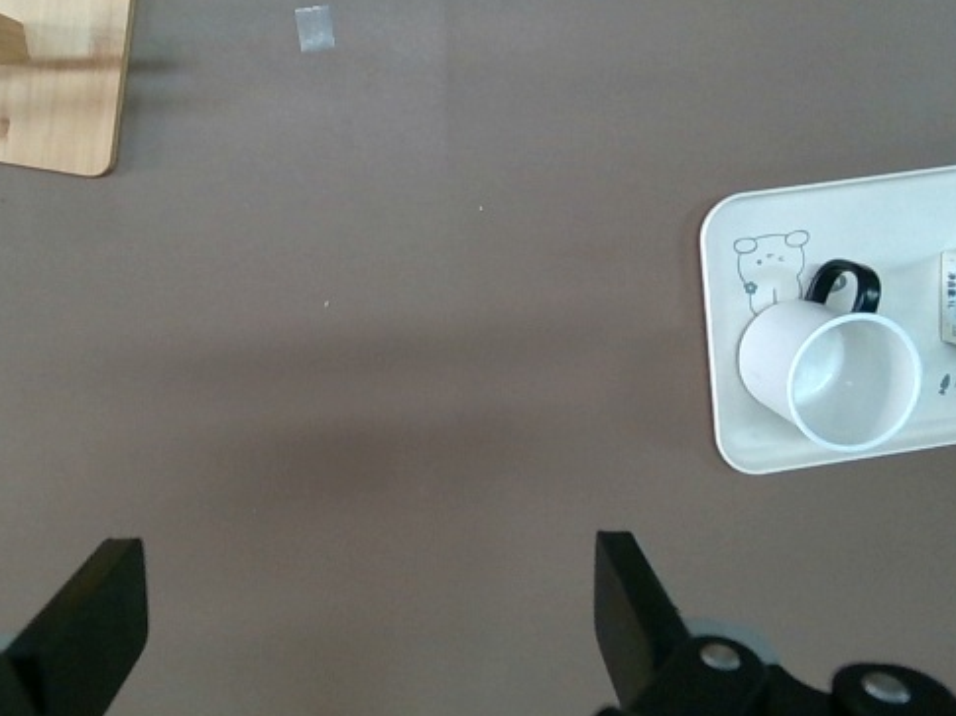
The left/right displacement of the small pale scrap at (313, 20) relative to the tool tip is 6.7 centimetres to the left.
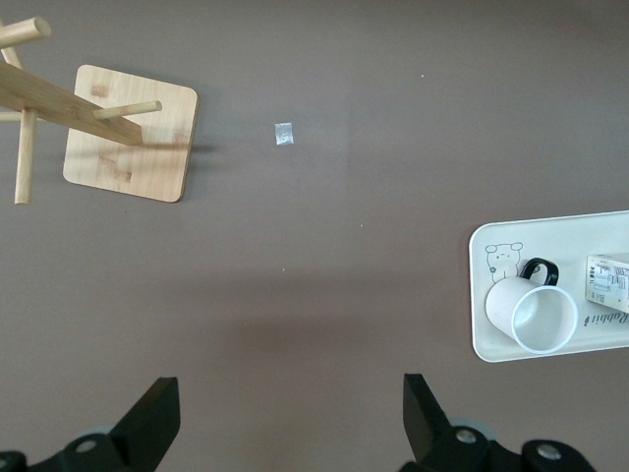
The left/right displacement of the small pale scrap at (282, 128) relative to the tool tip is 4.0 centimetres to the left.
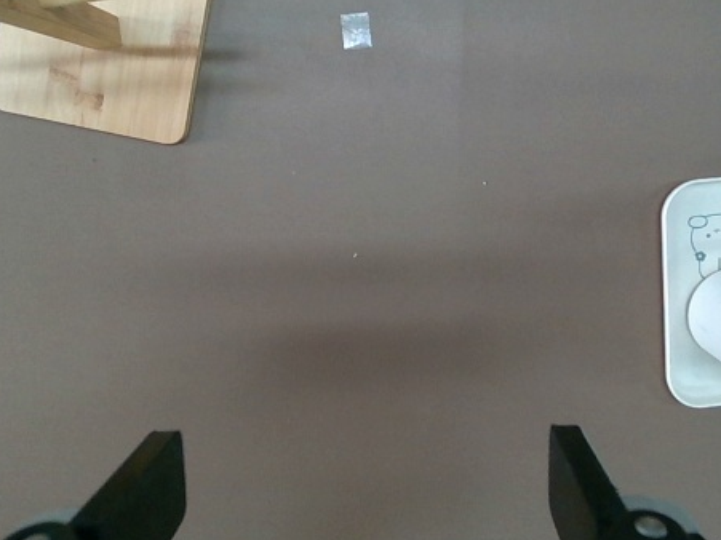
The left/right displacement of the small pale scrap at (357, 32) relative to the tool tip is 3.5 centimetres to the left.
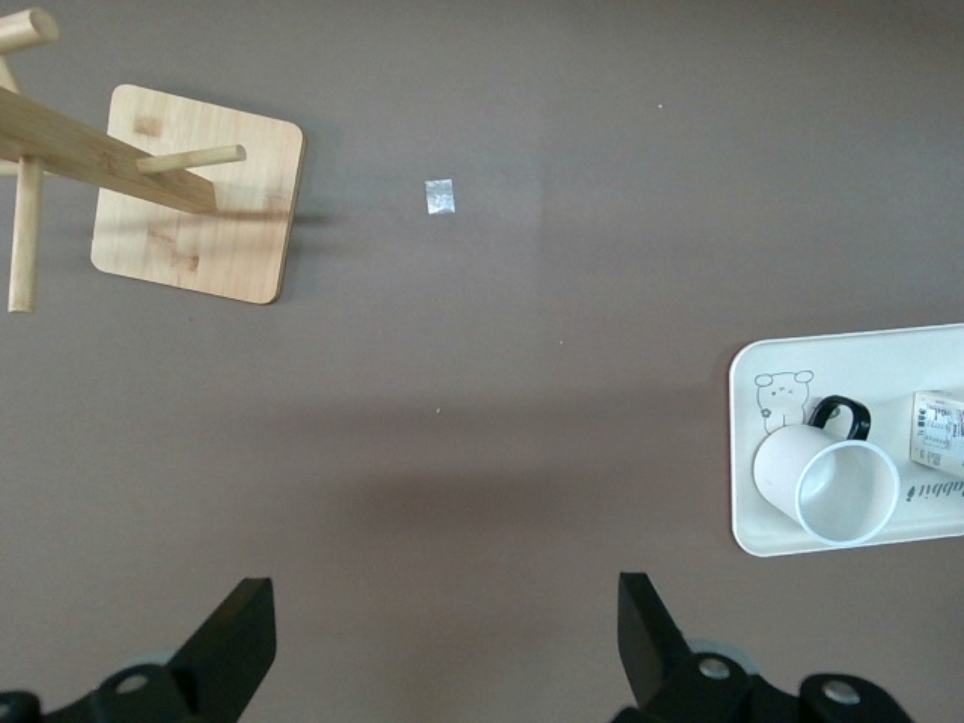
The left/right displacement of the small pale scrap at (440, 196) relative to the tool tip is 3.2 centimetres to the left.
